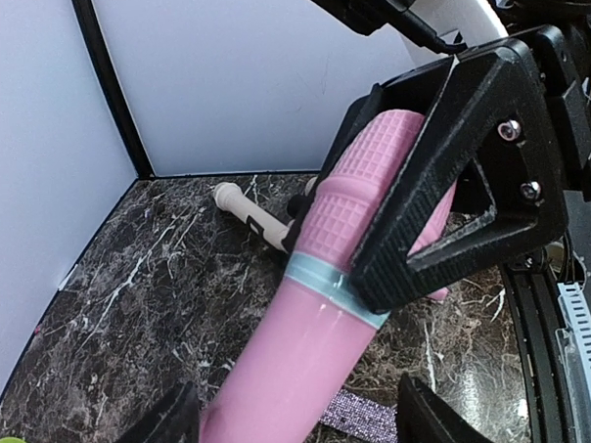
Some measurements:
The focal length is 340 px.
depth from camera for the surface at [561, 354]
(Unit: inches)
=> 12in
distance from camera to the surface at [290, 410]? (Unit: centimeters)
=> 9cm
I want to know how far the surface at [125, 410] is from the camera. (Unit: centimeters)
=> 33cm
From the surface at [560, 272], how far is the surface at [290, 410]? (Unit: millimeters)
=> 491mm
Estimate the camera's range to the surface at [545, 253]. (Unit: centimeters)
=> 40cm
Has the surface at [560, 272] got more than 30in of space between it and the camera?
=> Nope
